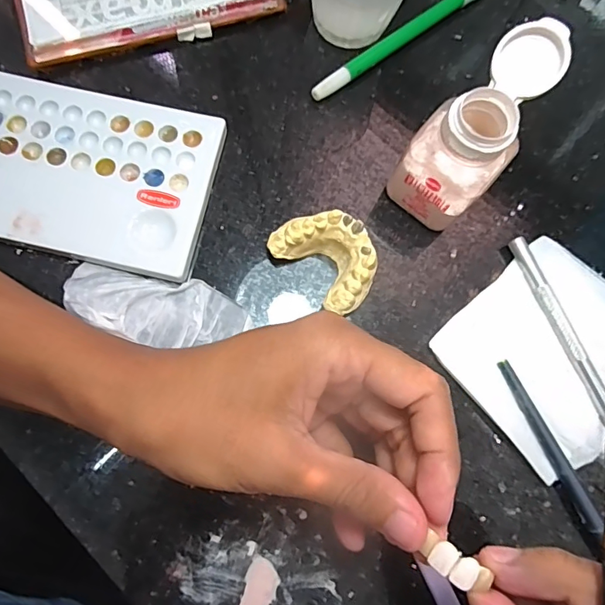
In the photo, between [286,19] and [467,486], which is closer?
[467,486]

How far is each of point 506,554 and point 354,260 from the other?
5.25 inches

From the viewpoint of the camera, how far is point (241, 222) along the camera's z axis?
0.249 m

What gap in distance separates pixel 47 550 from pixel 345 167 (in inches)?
16.14

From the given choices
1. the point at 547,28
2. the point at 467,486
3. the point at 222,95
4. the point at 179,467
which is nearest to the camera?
the point at 179,467

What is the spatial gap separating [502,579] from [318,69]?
0.263m

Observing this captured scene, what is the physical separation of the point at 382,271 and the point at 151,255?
0.122 m

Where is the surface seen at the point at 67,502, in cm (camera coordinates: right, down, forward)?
(-11.4, 9.5, 20.9)

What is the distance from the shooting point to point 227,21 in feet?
0.881

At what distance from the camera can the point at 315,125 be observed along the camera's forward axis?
0.265m

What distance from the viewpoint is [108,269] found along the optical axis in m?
0.235

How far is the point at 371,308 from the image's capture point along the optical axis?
9.62 inches

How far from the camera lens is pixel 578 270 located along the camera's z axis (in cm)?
24.9

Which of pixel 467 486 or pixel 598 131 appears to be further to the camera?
pixel 598 131

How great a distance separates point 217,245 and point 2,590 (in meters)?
0.381

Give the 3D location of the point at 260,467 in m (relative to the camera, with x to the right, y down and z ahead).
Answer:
(-0.016, 0.056, 0.156)

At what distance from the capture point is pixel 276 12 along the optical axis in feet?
0.900

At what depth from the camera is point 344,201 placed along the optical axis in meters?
0.257

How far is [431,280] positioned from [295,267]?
0.239ft

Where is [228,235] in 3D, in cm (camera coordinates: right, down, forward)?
(-4.3, -3.7, 24.6)

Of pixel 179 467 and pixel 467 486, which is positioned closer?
pixel 179 467

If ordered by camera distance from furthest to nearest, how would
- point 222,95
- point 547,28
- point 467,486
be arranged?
1. point 222,95
2. point 467,486
3. point 547,28

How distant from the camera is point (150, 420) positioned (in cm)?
15.9
